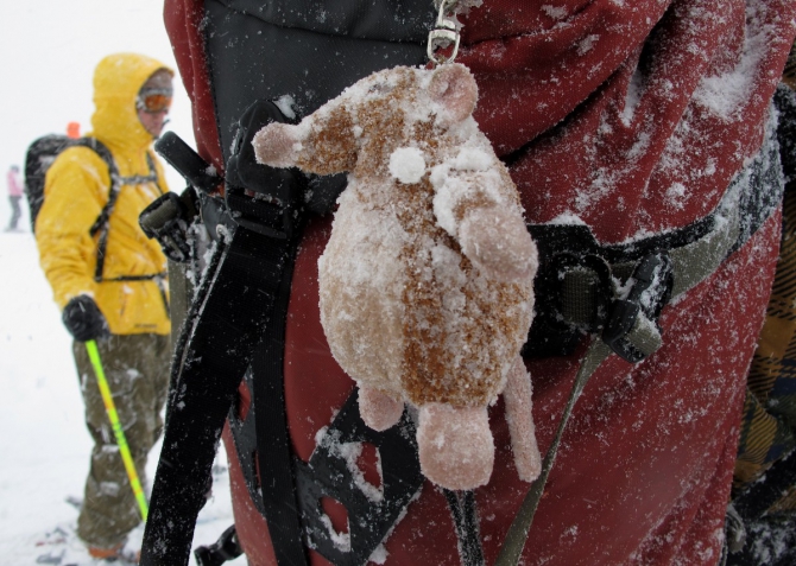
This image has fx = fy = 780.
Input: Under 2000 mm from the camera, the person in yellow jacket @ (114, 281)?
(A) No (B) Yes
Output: (A) No
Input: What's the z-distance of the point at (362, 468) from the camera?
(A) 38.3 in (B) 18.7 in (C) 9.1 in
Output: (A) 38.3 in
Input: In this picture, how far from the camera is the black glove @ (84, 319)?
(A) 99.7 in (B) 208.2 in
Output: (A) 99.7 in
